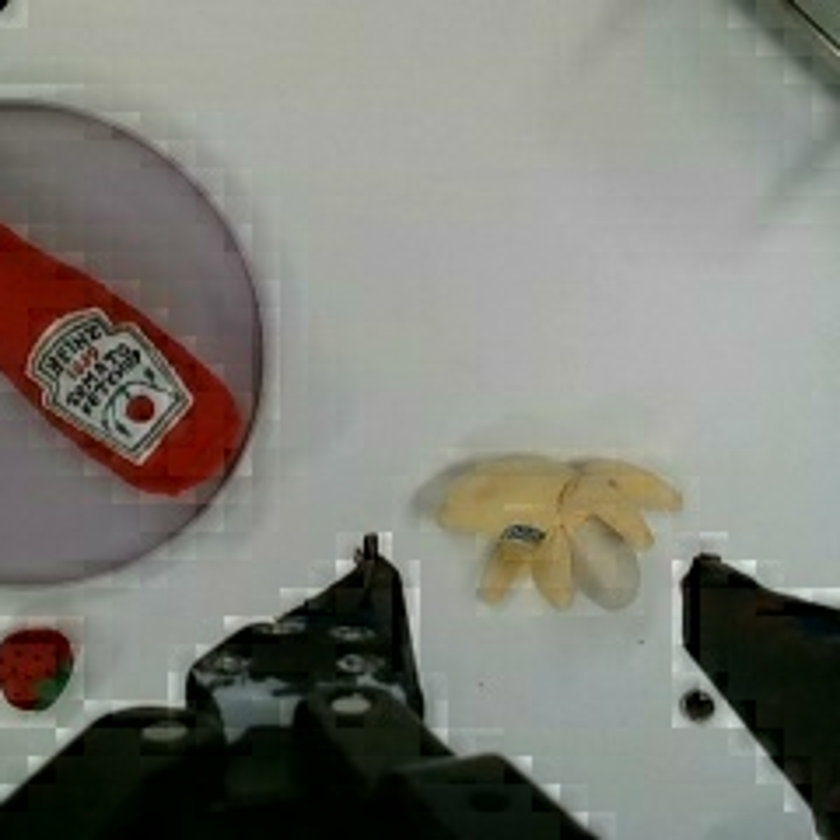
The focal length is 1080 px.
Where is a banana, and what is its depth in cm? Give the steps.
Location: (558, 526)
Endpoints: (437, 524), (654, 536)
Apparent span = √((654 - 437)² + (536 - 524)²) = 217 px
Real span ≈ 11.4 cm
Distance from the camera = focal length × real span / apparent span = 1080 × 11.4 / 217 = 56.7 cm
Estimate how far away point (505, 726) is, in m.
0.575
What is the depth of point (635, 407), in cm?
57.5
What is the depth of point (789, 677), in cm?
14.4
